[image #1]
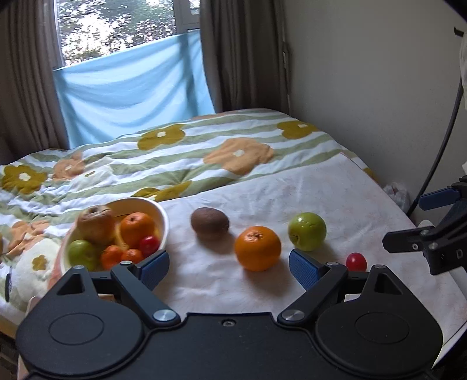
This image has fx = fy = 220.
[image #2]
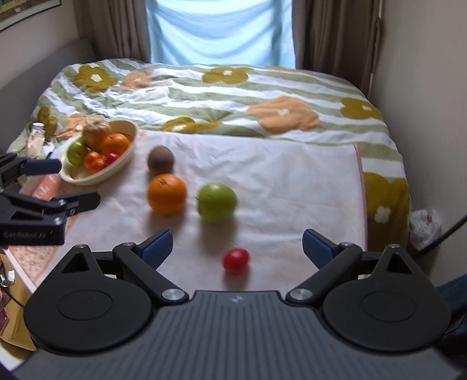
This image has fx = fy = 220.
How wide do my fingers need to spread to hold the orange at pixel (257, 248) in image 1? approx. 6 centimeters
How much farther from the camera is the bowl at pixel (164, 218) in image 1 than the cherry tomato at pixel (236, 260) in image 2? 8 centimeters
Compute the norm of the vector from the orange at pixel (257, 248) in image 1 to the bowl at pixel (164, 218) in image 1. approx. 15 centimeters
